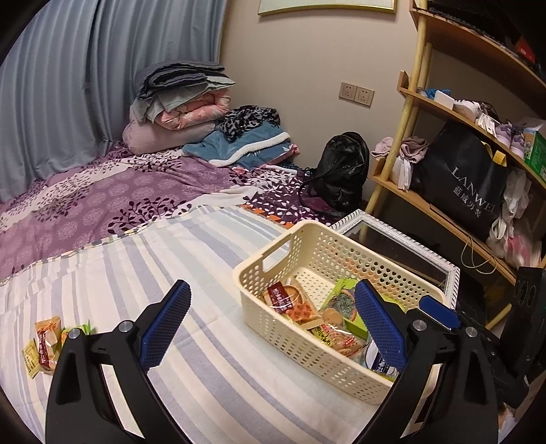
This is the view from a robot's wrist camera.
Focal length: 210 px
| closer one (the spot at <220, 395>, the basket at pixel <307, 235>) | the spot at <220, 395> |
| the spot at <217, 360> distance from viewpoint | 237 mm |
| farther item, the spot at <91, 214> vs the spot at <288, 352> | the spot at <91, 214> |
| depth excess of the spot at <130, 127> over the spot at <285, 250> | 583 mm |
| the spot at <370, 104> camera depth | 760 mm |
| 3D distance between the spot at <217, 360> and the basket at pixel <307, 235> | 251 mm |
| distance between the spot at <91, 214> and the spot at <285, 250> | 698 mm |
